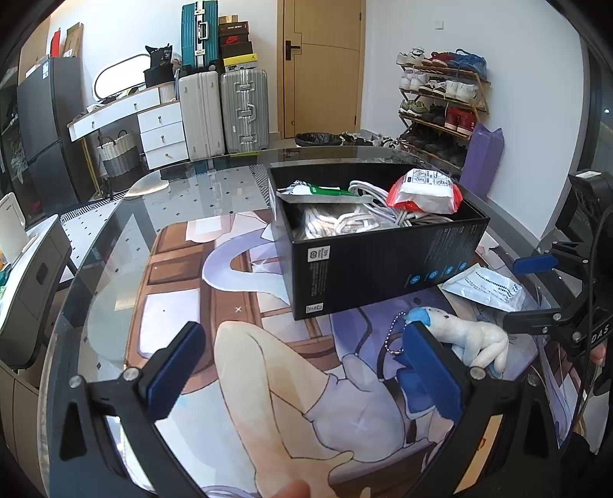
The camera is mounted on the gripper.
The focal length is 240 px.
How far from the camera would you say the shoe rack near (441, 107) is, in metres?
~1.210 m.
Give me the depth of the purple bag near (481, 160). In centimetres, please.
~101.1 cm.
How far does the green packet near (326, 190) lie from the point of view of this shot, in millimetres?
~175 mm.
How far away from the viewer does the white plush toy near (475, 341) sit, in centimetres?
~12.0 cm.
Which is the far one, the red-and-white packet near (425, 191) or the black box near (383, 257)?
The red-and-white packet.
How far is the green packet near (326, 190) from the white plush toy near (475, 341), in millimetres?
~156 mm.
